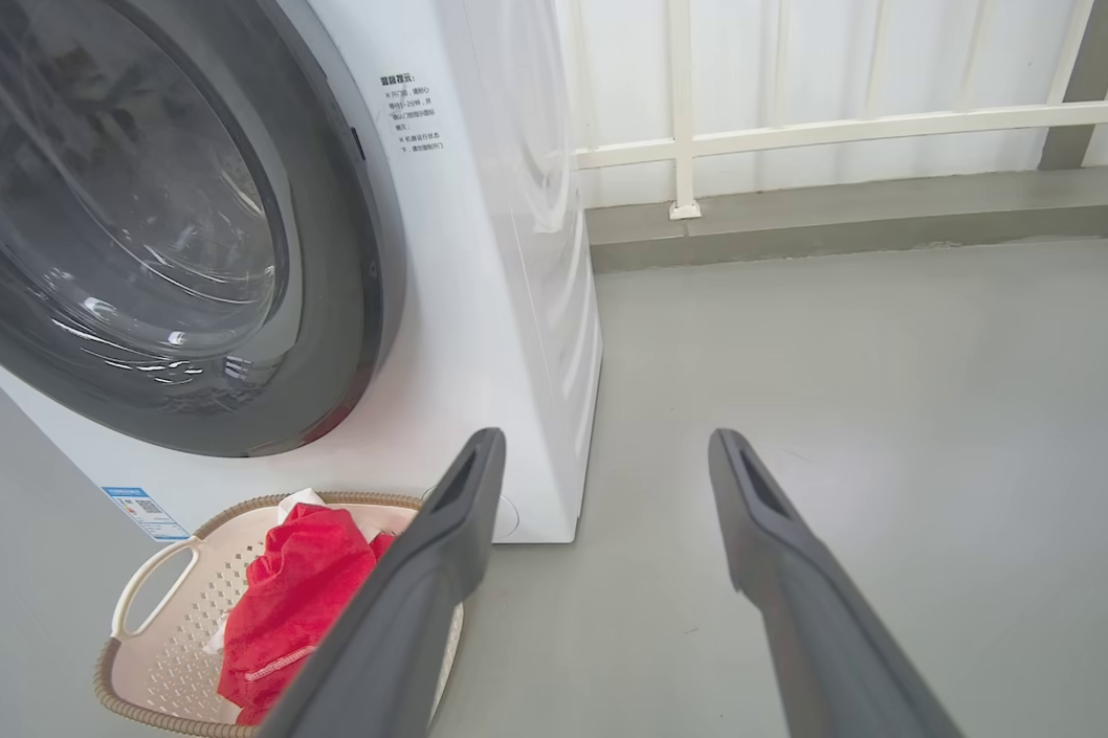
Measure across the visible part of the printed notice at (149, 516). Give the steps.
Actual size ≈ 10.6 cm
Edge pixels: (119, 488), (176, 540)
Apparent size = √((176 - 119)² + (540 - 488)²) = 77 px
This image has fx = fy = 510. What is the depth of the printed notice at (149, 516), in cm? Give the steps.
Distance = focal length × actual size / apparent size = 510 × 10.6 / 77 = 70.2 cm
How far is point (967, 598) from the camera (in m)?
0.538
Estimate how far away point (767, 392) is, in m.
0.856
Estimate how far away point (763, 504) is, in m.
0.088
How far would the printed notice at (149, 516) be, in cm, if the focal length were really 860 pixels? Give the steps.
Distance = focal length × actual size / apparent size = 860 × 10.6 / 77 = 118.4 cm
